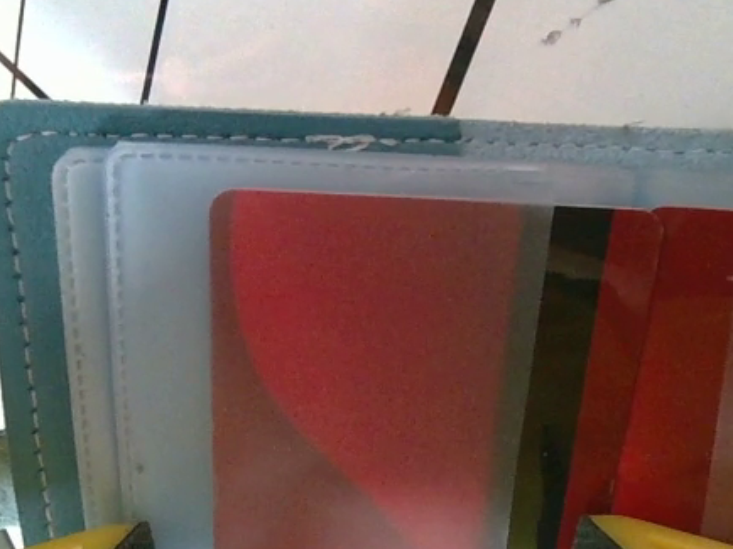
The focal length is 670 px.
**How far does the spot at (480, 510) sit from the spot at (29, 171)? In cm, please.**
I get 7.0 cm.

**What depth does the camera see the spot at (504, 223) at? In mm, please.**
It's about 77 mm away.

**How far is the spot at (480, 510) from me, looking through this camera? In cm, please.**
Roughly 8.7 cm.

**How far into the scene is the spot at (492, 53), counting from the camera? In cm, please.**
11.1 cm from the camera.

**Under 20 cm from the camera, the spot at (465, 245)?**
Yes

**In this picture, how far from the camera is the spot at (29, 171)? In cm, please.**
Roughly 7.6 cm from the viewpoint.

